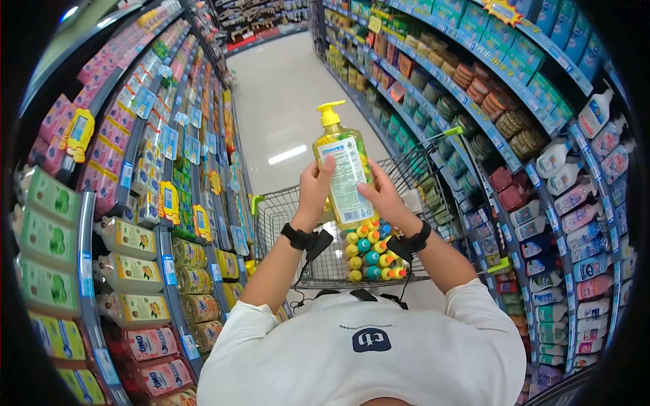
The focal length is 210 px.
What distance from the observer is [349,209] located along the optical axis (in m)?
0.387

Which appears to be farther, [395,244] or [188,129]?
[188,129]

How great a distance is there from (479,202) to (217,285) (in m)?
1.446

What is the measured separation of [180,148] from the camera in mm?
870

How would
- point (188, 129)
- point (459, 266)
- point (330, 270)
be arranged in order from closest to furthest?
point (459, 266), point (188, 129), point (330, 270)

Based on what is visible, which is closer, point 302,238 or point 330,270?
point 302,238

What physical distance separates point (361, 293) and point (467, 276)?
0.294m

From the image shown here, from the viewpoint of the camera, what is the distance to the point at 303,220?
386mm

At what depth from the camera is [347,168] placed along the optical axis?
1.188ft

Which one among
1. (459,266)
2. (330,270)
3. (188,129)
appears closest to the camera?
(459,266)

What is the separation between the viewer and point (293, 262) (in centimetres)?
39.4

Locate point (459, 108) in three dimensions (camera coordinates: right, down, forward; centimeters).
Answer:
(74.4, -51.0, 88.5)

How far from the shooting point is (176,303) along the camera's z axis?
1.507 feet

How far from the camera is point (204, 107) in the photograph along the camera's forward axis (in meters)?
1.317

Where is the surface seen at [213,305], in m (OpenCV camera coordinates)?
(-0.440, 0.414, 0.662)

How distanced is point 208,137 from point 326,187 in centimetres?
126.4

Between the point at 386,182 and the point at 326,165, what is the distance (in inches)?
4.84

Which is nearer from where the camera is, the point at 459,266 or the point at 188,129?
the point at 459,266

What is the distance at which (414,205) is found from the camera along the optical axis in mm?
826

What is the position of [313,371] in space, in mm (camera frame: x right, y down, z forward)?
(-13, 193, 177)

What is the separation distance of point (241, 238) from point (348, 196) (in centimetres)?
104.6

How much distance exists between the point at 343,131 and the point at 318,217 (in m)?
0.166

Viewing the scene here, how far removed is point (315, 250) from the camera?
0.420 m
